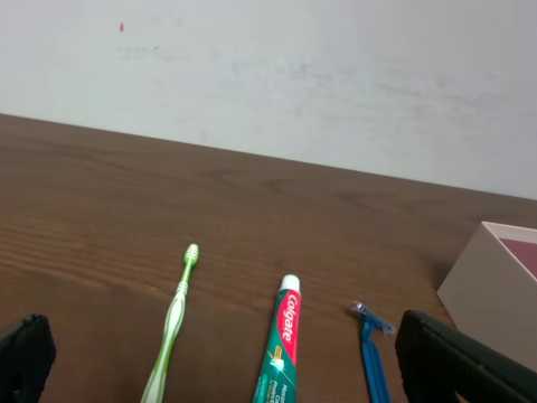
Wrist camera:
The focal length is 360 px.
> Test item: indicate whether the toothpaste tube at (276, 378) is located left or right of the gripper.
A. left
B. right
B
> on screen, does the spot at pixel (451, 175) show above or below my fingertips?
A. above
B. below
A
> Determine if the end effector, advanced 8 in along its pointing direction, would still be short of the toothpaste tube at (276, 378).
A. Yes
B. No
B
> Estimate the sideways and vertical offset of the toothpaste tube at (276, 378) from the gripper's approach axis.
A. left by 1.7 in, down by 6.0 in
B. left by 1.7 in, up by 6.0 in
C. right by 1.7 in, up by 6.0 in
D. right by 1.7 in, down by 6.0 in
D
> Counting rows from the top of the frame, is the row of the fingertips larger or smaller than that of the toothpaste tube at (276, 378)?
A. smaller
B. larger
A
